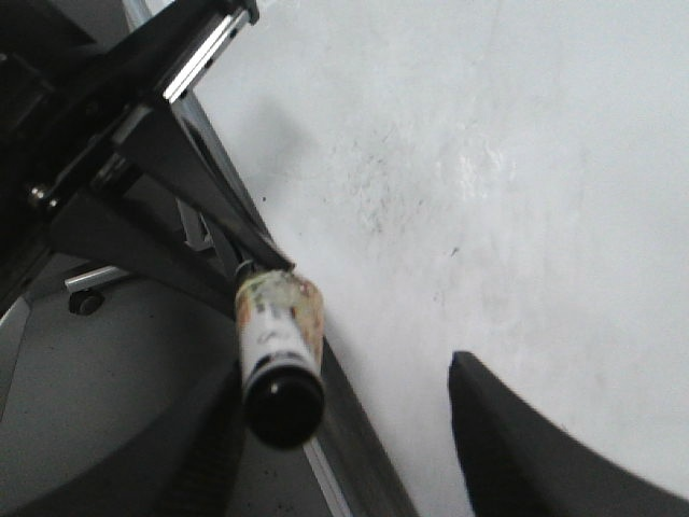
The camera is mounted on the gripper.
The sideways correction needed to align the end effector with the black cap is 0.5 in to the left.
